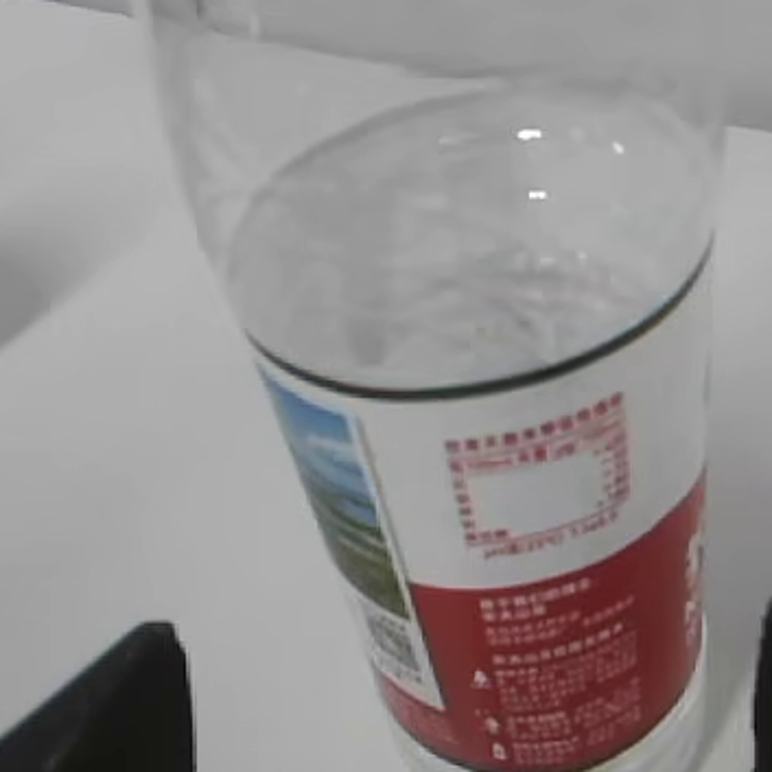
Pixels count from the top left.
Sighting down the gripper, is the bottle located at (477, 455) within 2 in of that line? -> Yes.
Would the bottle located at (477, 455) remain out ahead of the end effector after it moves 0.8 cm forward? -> Yes.
